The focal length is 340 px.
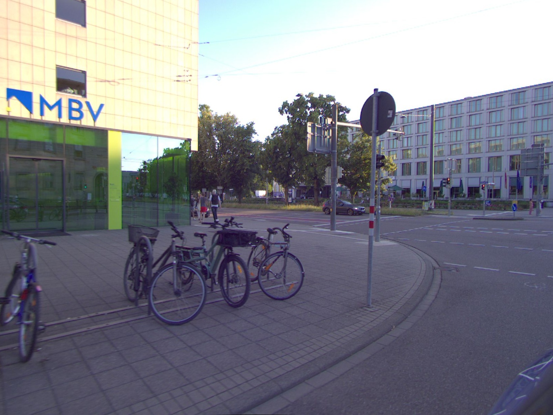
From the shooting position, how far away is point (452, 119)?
80.6 m

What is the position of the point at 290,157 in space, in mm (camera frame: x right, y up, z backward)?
(2052, 7375, -52723)

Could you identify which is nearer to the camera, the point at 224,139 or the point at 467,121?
the point at 224,139

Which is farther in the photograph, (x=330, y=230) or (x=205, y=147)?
(x=205, y=147)

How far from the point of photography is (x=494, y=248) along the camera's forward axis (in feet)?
36.6

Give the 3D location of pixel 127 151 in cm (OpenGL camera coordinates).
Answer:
(-657, 238, -1463)

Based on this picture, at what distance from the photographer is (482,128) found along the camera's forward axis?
7652 centimetres

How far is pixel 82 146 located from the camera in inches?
506

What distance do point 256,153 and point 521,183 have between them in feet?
161

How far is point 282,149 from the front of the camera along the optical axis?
173 feet

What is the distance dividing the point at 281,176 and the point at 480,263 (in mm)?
47450

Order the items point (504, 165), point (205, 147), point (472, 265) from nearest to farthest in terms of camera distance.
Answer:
point (472, 265), point (205, 147), point (504, 165)

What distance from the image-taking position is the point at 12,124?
10939 mm

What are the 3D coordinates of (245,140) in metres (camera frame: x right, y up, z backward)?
(-5.93, 12.37, -65.06)

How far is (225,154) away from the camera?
63748 mm

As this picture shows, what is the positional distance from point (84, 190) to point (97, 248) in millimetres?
7194

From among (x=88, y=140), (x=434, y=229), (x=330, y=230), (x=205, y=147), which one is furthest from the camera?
(x=205, y=147)

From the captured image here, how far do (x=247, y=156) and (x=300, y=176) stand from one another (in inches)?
564

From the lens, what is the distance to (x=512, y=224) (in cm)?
2039

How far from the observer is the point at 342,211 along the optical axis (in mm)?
32678

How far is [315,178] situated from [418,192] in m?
39.9

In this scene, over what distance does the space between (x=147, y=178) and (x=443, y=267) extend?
15.6 metres
